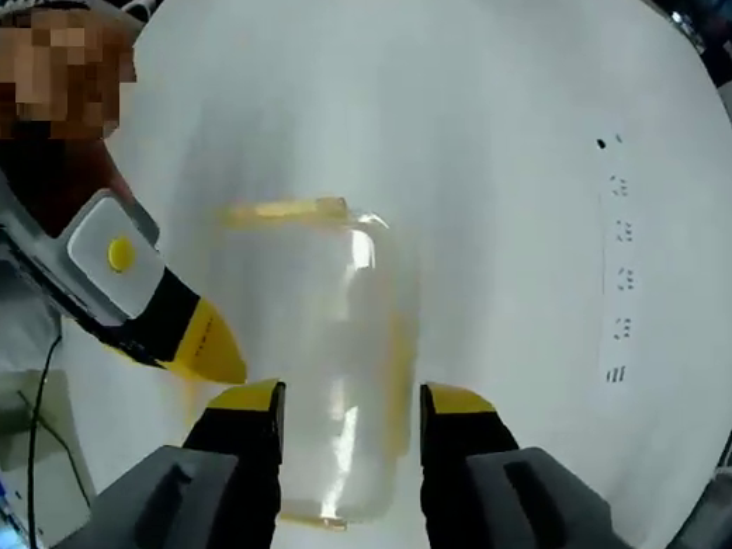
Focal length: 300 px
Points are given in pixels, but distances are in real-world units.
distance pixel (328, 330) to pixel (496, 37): 31.6 cm.
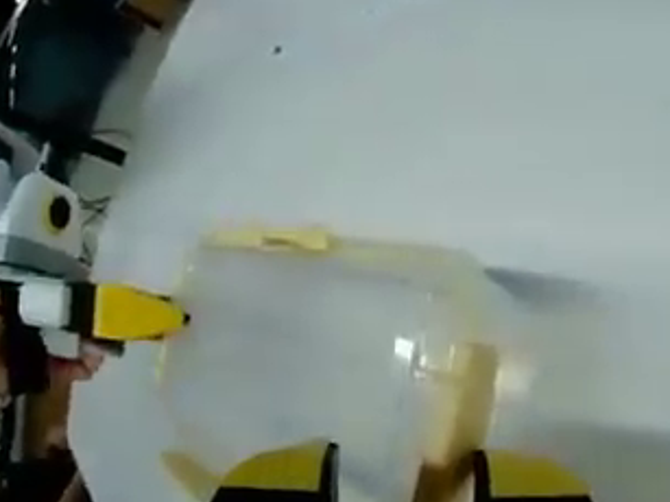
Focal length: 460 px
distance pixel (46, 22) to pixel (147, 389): 572.5 cm.
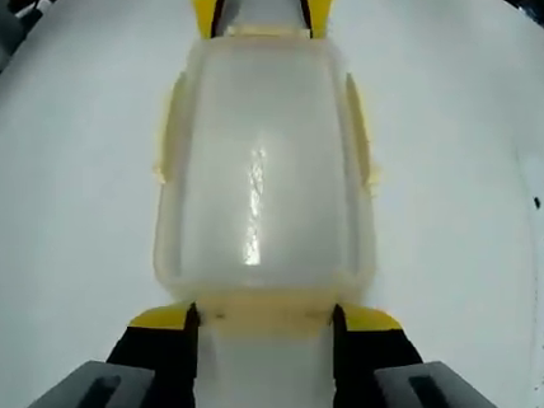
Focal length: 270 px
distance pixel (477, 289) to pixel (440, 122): 12.0 cm.
